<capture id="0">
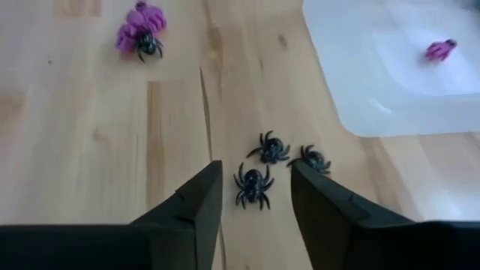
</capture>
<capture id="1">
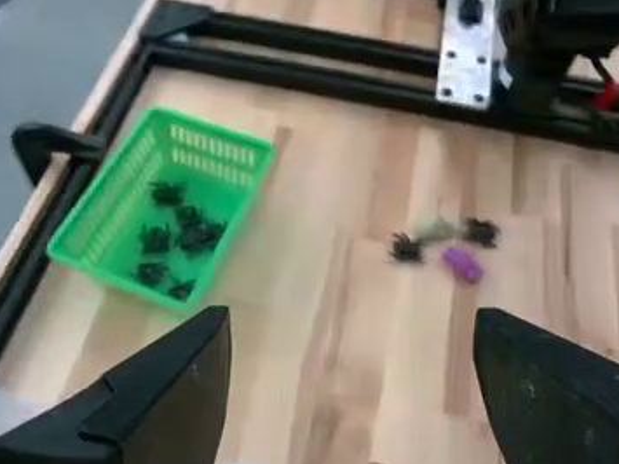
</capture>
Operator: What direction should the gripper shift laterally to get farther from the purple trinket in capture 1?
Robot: Left
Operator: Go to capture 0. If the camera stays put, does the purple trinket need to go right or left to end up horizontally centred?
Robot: Left
